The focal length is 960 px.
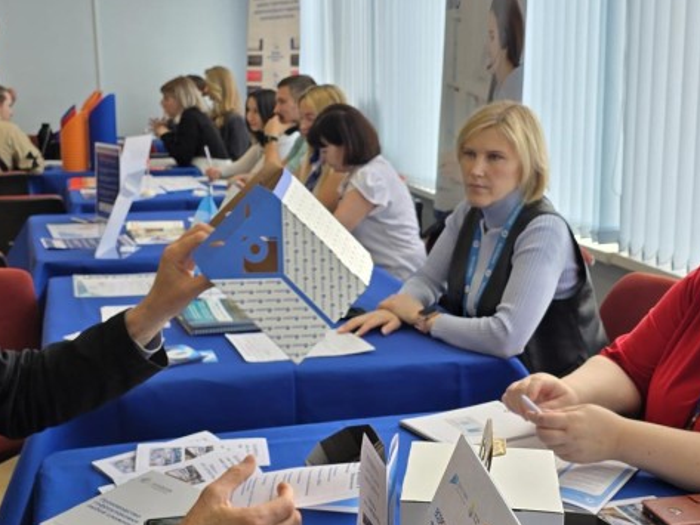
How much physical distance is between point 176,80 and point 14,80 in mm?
2263

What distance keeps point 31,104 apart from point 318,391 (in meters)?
7.26

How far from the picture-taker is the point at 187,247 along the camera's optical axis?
162cm

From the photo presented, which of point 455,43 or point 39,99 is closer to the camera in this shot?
point 455,43

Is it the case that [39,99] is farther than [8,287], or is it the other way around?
[39,99]

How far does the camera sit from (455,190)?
15.8 ft

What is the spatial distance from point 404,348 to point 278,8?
5.98 metres

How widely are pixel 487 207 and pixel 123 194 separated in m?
1.34

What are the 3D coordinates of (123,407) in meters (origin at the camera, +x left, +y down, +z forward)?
(0.46, 0.30, 1.94)

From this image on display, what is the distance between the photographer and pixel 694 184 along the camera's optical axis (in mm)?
3114

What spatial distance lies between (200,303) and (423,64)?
10.7 ft

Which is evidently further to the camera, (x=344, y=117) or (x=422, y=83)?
(x=422, y=83)

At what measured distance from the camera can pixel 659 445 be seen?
1.45 metres

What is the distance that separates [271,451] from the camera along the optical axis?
1.58m

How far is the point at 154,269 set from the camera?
3.24m

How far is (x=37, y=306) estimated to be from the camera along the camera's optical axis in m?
2.76

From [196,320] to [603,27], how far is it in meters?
2.11

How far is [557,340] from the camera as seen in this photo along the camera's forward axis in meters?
2.64

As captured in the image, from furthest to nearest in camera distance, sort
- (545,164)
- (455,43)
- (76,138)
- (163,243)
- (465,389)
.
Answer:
1. (76,138)
2. (455,43)
3. (163,243)
4. (545,164)
5. (465,389)

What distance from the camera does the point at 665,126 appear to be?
129 inches

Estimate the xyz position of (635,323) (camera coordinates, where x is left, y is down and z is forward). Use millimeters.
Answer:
(-702, 150, 2417)

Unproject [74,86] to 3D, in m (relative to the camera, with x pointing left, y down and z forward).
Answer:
(2.53, -1.62, 8.68)

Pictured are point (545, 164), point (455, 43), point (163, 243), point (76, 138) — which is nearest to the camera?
point (545, 164)
